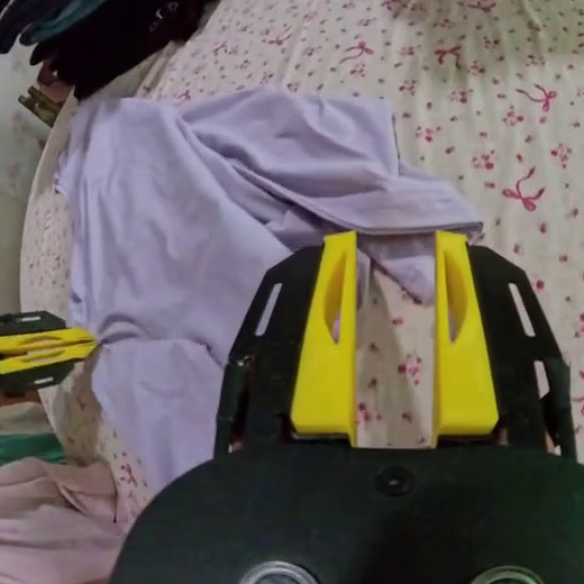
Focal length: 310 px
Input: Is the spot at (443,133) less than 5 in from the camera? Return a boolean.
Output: false
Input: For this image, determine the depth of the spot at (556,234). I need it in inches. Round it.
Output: 7 in
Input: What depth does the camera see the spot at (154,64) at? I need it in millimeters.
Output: 502 mm
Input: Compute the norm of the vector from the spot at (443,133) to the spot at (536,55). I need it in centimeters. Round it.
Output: 15 cm
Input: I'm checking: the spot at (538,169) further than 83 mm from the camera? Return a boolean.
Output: true
